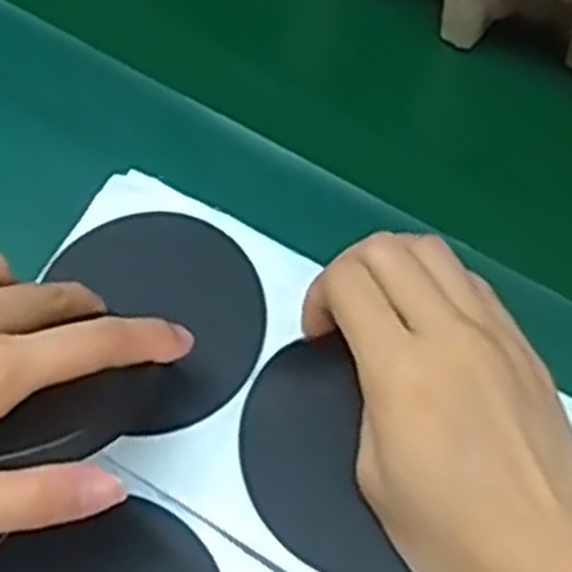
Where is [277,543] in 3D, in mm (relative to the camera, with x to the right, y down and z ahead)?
(-5, 91, 359)

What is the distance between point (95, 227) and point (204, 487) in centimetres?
11.8

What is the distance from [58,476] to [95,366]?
40mm

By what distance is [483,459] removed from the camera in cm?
31.4

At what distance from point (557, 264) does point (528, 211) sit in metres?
0.03

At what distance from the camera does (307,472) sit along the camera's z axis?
36.3 cm

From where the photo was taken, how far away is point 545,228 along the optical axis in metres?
0.56

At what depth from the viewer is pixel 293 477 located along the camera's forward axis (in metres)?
0.36

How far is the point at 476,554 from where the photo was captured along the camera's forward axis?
31.3 cm

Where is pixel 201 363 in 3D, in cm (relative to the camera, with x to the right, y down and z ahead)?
(-3.4, 3.0, 37.7)

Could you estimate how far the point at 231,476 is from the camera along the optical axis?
1.204 feet

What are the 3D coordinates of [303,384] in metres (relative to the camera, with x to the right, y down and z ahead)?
(0.005, 0.036, 0.368)

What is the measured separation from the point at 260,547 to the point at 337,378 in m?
0.07

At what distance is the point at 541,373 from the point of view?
0.34 meters

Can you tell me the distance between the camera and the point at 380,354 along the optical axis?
0.32 m

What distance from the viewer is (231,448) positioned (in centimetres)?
37.0
